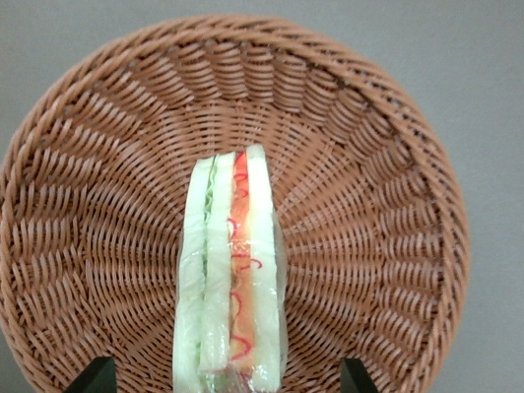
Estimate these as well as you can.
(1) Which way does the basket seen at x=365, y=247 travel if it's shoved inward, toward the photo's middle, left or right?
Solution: Left.
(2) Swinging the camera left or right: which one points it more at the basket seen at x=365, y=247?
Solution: Right.
